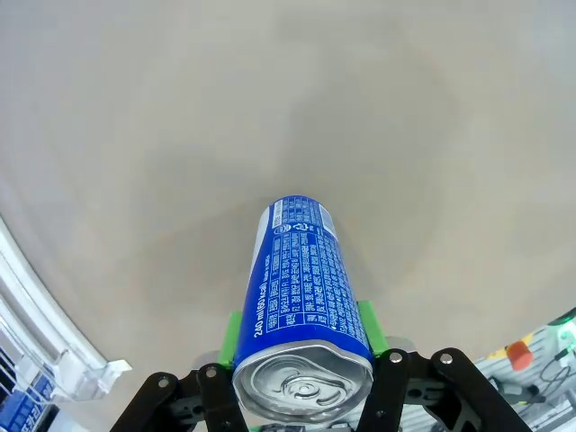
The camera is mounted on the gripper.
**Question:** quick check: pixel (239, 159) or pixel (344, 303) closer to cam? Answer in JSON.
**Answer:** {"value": "pixel (344, 303)"}

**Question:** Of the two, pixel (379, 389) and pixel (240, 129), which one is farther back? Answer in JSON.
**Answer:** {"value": "pixel (240, 129)"}

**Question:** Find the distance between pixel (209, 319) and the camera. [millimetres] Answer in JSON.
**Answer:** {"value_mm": 287}

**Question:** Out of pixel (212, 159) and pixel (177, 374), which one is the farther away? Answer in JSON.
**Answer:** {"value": "pixel (177, 374)"}

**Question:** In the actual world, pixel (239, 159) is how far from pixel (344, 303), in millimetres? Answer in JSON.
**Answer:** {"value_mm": 139}

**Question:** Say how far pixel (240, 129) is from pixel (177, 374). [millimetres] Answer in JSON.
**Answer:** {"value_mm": 277}

